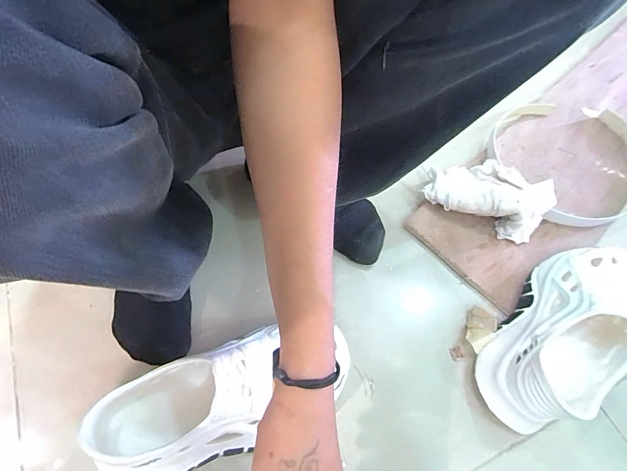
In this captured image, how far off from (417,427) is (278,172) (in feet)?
1.105

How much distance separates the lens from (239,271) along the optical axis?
1.539 feet

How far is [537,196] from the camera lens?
0.495 metres

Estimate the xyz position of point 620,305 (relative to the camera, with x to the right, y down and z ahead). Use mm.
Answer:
(319, 73, 383)

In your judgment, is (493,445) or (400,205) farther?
(400,205)

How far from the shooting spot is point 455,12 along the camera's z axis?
196 mm

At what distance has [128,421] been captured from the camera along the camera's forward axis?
1.184 feet

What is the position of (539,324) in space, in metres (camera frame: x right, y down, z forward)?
(0.252, 0.100, 0.409)

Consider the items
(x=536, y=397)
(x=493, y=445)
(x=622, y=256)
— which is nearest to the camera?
(x=536, y=397)

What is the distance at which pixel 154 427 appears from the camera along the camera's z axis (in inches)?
14.23

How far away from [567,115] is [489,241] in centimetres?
33.7

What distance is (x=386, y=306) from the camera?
1.516ft

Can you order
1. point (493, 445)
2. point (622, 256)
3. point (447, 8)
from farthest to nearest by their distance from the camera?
1. point (622, 256)
2. point (493, 445)
3. point (447, 8)

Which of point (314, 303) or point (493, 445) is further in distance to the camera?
point (493, 445)

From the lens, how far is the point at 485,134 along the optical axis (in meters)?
0.604

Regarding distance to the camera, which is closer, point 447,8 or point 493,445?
point 447,8

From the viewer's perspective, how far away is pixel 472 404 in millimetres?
412

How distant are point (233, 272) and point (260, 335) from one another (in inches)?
4.73

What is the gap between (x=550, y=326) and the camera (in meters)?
0.401

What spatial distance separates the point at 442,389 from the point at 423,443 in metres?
0.063

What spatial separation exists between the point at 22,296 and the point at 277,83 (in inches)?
16.99

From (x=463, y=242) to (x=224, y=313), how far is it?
337mm

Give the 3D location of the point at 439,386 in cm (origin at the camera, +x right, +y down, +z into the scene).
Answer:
(14.6, 17.6, 41.9)
